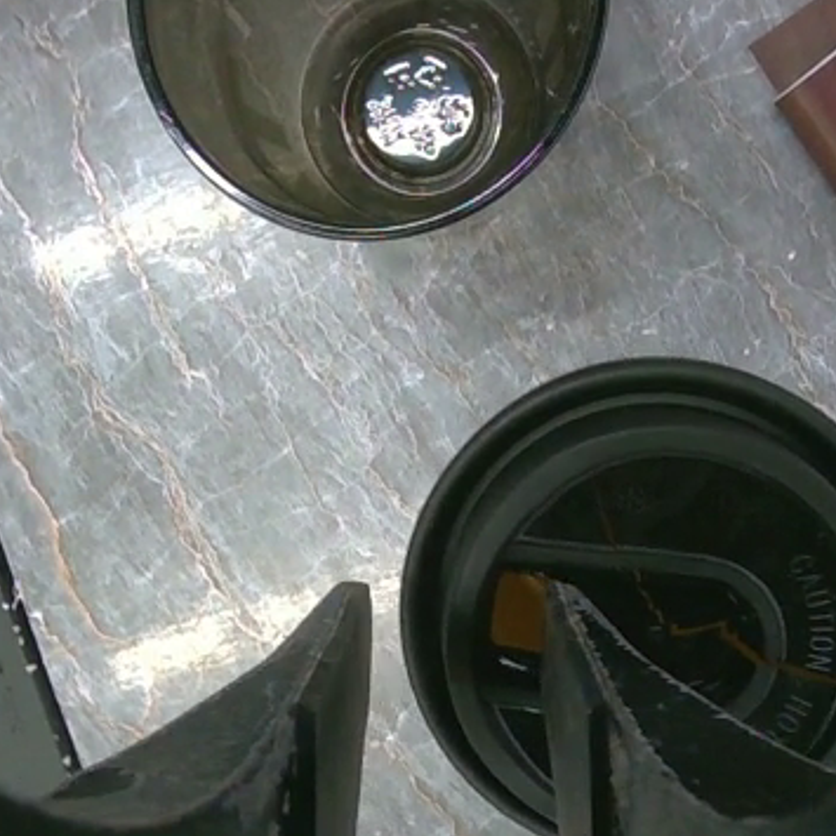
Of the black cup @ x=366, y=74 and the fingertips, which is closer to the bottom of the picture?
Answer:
The fingertips.
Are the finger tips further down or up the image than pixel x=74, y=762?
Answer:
Up.
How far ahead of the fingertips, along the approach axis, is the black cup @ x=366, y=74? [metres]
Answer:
About 0.172m.
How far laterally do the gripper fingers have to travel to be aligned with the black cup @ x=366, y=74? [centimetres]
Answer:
2.6cm to the left.
